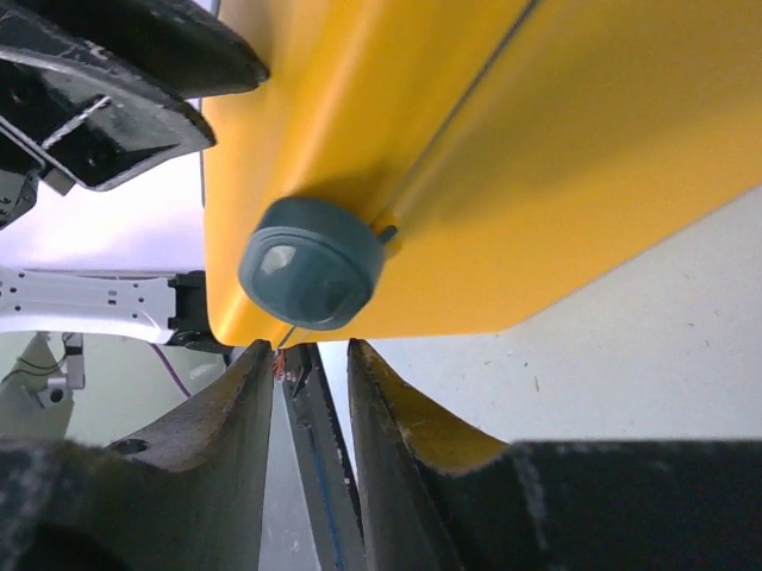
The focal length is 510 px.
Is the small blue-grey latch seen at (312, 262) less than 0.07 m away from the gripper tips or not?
Yes.
